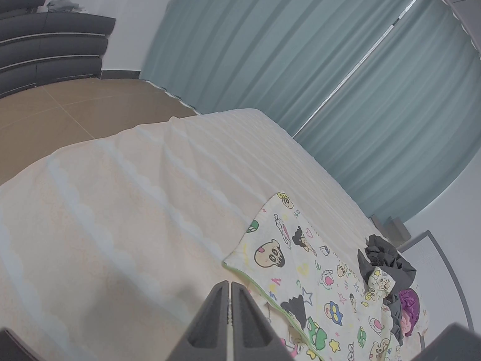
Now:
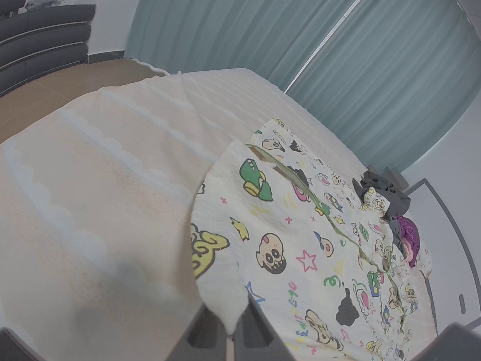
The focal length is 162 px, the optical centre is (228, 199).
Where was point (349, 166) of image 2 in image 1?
[354, 229]
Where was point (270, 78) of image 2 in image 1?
[280, 121]
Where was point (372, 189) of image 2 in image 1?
[378, 269]
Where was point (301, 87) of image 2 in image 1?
[311, 131]
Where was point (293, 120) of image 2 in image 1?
[300, 181]
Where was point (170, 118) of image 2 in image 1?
[122, 225]
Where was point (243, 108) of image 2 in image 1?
[242, 179]
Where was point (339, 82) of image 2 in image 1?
[351, 129]
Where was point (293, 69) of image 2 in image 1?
[305, 113]
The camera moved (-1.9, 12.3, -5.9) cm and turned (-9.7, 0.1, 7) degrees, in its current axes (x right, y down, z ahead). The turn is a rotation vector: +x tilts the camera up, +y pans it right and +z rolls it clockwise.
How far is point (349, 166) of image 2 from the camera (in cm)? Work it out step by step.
In image 1: (354, 229)
Lens distortion: too large to triangulate
Estimated depth ≈ 65.5 cm
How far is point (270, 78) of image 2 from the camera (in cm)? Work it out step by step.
In image 1: (280, 121)
Lens distortion: too large to triangulate
Estimated depth ≈ 116.1 cm
